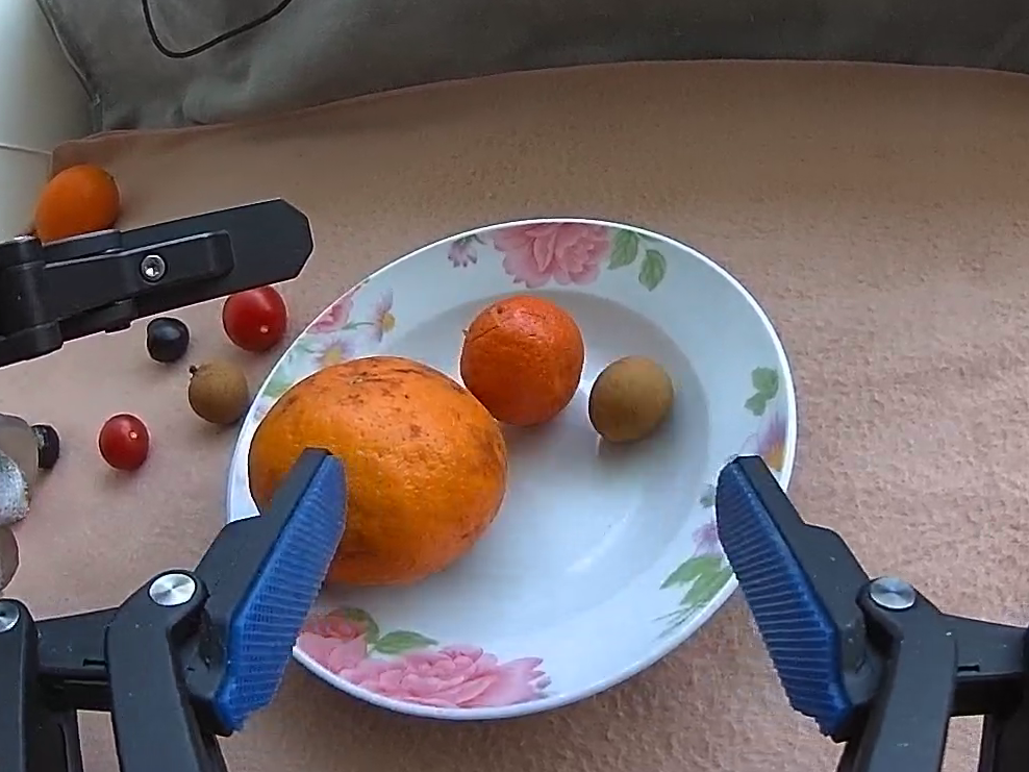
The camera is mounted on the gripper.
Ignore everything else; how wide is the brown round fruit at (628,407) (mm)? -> 29
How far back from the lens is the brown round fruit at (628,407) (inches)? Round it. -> 8
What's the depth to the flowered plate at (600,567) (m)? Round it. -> 0.17
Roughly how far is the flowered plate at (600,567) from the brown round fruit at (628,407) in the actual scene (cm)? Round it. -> 5
